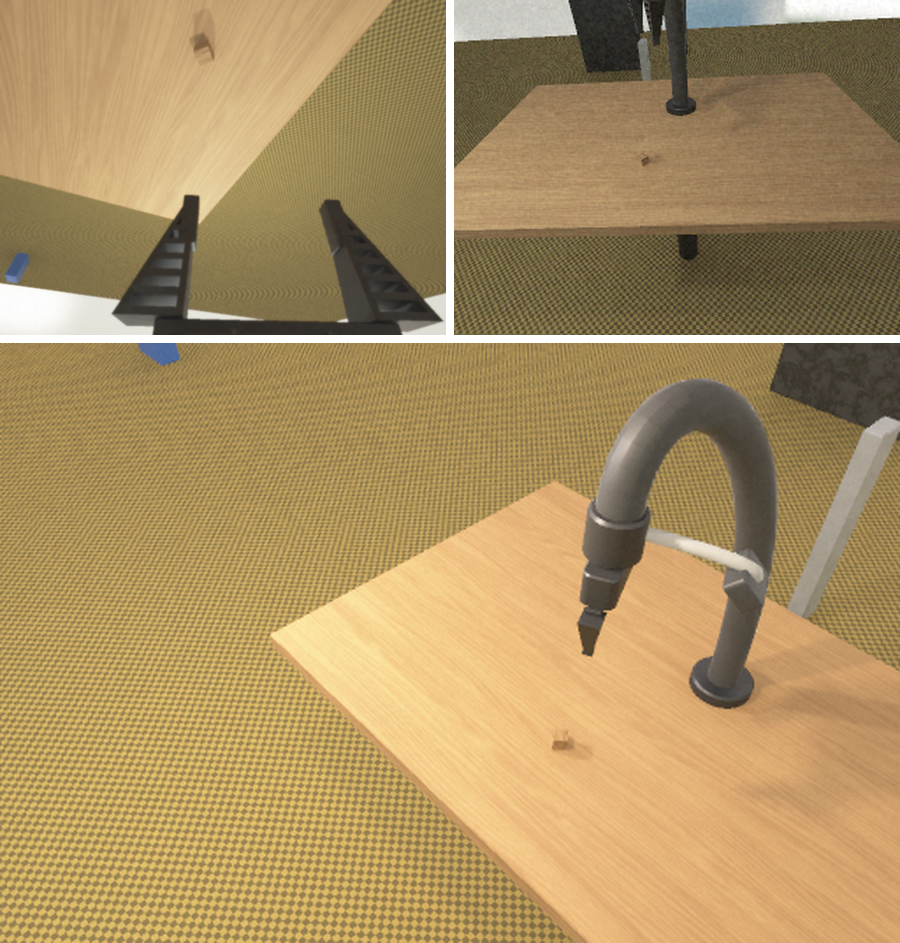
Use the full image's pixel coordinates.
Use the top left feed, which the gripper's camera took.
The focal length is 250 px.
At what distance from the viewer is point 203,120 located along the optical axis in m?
0.439

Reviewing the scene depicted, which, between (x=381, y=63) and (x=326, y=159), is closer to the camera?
(x=381, y=63)

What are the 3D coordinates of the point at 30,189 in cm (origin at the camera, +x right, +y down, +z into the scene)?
(-143.6, 16.5, 184.7)

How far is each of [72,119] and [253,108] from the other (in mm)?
318

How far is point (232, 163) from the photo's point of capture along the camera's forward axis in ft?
1.700

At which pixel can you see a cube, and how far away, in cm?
(204, 53), 33.1 cm

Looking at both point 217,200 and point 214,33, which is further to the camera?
point 217,200

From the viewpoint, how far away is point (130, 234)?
2352 millimetres

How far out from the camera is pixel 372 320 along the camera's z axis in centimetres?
9.5

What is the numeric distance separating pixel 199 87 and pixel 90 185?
0.371 metres

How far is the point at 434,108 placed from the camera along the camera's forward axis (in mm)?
1289

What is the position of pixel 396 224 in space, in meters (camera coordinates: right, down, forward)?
(1.501, 0.495, 2.155)

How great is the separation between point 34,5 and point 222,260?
2756mm

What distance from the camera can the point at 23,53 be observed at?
356mm

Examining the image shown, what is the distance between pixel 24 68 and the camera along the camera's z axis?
372 mm

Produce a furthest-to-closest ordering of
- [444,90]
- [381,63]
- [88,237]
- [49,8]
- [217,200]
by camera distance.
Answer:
[88,237] → [444,90] → [381,63] → [217,200] → [49,8]

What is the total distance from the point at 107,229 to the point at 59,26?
2244 mm

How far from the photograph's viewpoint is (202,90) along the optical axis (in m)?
0.395
